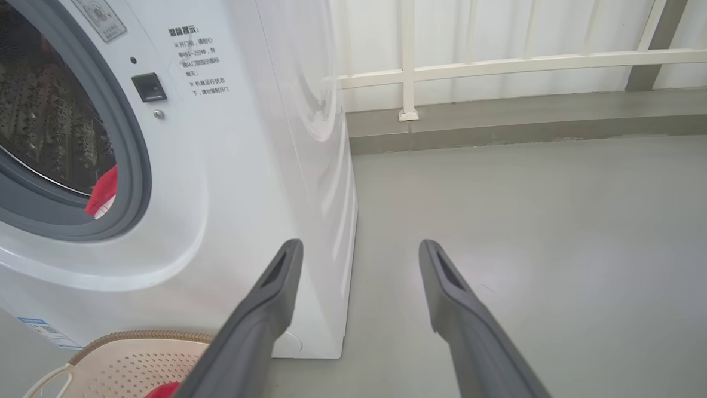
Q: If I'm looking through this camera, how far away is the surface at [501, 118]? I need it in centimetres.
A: 102
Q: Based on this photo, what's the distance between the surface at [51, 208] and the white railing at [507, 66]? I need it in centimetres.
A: 123
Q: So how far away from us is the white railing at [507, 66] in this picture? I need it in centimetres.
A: 100
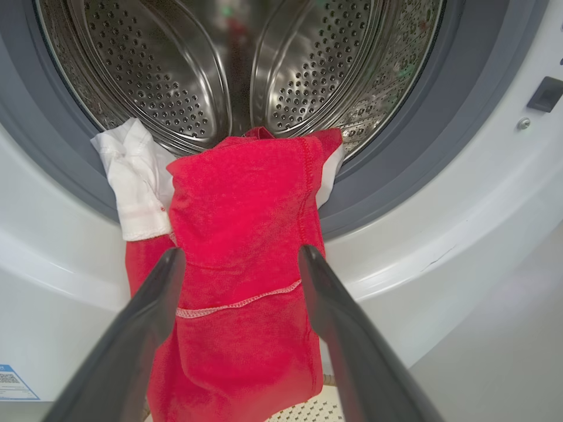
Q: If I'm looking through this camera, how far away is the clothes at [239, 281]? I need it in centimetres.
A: 21
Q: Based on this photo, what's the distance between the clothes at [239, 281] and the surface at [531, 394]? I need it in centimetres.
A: 66
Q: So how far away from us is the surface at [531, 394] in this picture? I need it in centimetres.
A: 55
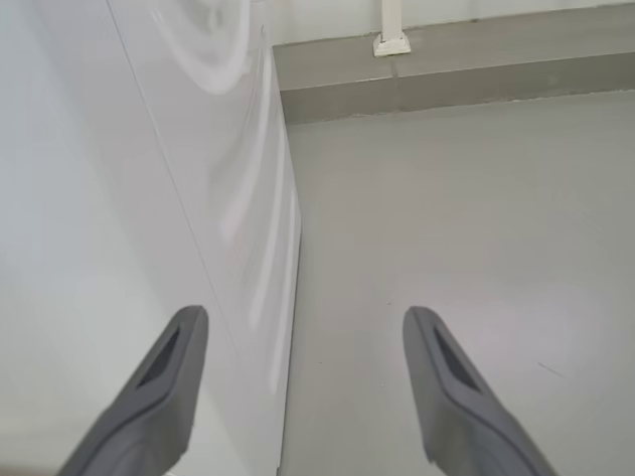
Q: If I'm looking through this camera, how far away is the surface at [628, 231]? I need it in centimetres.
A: 66
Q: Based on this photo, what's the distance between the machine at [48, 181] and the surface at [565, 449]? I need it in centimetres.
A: 48
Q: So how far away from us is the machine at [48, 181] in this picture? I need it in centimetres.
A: 19
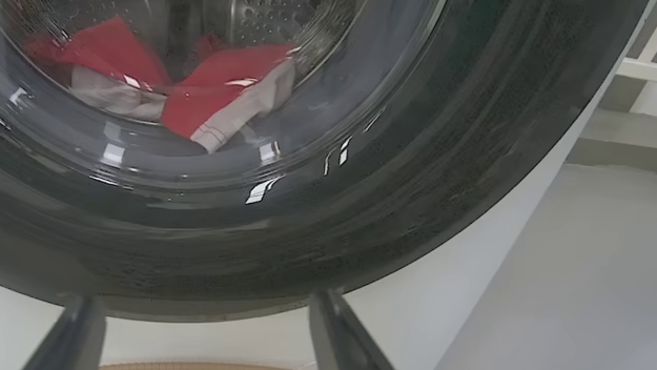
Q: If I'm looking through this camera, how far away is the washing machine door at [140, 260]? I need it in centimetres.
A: 34
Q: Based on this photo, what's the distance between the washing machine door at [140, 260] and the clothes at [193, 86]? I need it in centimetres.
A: 15
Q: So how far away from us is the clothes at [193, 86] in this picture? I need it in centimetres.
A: 41
